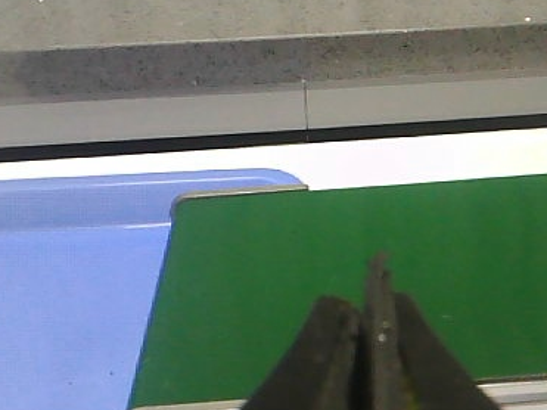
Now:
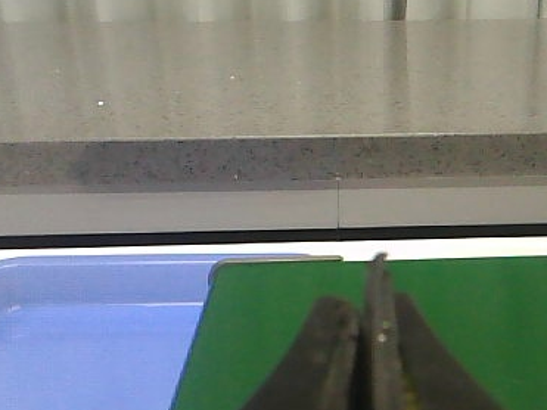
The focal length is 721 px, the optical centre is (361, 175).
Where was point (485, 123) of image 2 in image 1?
[459, 12]
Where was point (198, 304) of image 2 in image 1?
[164, 231]
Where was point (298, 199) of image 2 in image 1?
[263, 103]
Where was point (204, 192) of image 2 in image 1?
[162, 99]
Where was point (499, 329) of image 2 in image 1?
[469, 266]
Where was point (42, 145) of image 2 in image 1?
out of view
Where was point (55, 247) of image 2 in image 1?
[11, 160]
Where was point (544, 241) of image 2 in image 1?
[519, 135]
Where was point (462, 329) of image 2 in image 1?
[432, 268]
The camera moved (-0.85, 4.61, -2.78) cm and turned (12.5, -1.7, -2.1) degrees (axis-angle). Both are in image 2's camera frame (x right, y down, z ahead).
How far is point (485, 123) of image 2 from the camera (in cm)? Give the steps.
In image 1: (459, 12)
Lens distortion: small
With the camera's turn undone = (459, 12) rotated by (-12.5, 1.7, 2.1) degrees = (481, 176)
Disparity in y = 176 - 123 = 53 px
Pixels from centre = 176 - 175 = 1 px
Depth = (focal length · move down - pixels from centre · move ahead) / disparity = (721 · 4.61 - 1 · (-2.78)) / 53 = (3323.81 - (-2.78)) / 53 = 3326.59 / 53 = 62.8 cm
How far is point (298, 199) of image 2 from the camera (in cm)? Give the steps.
In image 1: (263, 103)
Lens distortion: small
With the camera's turn undone = (263, 103) rotated by (-12.5, 1.7, 2.1) degrees = (284, 258)
Disparity in y = 258 - 199 = 59 px
Pixels from centre = 258 - 175 = 83 px
Depth = (focal length · move down - pixels from centre · move ahead) / disparity = (721 · 4.61 - 83 · (-2.78)) / 59 = (3323.81 - (-230.74)) / 59 = 3554.55 / 59 = 60.2 cm
